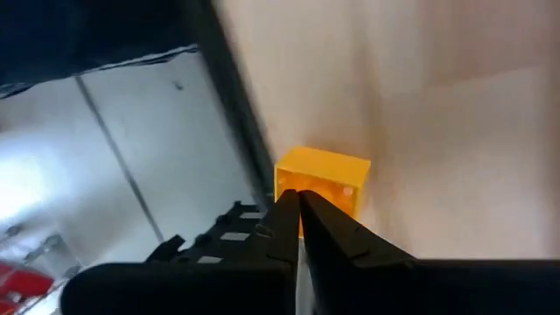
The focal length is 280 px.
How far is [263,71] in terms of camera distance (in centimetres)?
11.5

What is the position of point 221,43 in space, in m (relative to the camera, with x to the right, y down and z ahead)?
(-0.024, -0.046, 0.117)

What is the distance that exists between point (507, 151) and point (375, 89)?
46mm

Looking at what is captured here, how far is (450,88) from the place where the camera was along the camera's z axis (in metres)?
0.09

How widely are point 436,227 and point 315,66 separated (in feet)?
0.26

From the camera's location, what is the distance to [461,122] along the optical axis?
0.302 feet

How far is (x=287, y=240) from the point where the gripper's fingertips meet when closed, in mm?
43

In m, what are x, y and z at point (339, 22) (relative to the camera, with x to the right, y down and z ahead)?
(0.020, -0.045, 0.095)

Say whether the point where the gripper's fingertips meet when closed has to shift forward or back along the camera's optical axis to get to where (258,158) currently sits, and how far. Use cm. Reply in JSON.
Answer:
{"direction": "forward", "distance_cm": 2.3}

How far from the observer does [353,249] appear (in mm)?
63

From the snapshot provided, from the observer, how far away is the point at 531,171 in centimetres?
8.9

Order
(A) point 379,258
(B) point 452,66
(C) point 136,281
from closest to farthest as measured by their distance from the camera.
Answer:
(C) point 136,281 < (A) point 379,258 < (B) point 452,66

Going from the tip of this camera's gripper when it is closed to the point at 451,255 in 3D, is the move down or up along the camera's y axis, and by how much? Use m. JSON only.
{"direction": "down", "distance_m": 0.022}

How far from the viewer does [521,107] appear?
84mm

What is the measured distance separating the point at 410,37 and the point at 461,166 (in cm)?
4.7

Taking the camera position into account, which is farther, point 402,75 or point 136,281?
point 402,75

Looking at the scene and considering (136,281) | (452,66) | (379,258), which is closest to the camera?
(136,281)

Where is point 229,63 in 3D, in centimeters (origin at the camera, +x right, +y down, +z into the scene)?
(-2.1, -3.9, 11.9)

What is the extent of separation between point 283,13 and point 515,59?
0.239ft

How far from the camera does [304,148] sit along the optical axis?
118mm

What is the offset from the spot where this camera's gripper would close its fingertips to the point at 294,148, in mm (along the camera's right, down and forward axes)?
(-4, -22, 9)

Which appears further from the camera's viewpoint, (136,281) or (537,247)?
(537,247)

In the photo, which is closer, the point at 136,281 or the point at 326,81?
the point at 136,281

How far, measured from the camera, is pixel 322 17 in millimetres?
97

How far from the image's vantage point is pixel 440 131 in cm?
9.6

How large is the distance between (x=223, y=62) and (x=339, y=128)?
5.6cm
